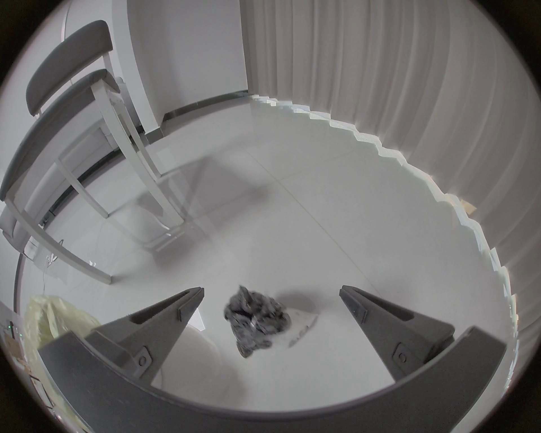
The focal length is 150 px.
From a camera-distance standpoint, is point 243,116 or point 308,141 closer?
point 308,141

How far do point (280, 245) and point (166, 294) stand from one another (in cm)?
31.9

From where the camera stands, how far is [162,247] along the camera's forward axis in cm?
37.2

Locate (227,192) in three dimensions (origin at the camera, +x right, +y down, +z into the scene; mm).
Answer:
(-147, -85, 492)

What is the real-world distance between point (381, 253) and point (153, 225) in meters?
0.709

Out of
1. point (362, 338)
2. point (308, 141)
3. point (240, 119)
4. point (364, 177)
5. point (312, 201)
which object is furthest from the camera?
point (240, 119)

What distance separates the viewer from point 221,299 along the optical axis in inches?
11.45

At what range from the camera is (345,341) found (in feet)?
0.731

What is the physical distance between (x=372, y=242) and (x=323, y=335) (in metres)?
0.271

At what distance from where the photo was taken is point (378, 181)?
1.657ft

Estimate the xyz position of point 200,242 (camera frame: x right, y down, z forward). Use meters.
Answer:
(-0.192, 0.070, 0.380)

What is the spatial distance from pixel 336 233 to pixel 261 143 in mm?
582

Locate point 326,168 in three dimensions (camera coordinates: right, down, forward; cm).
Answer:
(22.8, -19.5, 55.4)

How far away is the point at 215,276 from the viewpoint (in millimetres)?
324

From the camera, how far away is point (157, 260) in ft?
1.135

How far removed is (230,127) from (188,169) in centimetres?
49.7

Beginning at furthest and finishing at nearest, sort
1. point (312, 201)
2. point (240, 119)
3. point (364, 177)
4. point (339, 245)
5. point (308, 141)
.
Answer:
1. point (240, 119)
2. point (308, 141)
3. point (364, 177)
4. point (312, 201)
5. point (339, 245)

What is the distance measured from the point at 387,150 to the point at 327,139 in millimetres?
356

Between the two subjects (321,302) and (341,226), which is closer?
(321,302)

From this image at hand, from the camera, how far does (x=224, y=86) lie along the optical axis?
4.602 feet

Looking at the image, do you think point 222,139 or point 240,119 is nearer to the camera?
point 222,139

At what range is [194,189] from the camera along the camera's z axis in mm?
514

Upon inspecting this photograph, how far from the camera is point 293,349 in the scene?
0.738ft
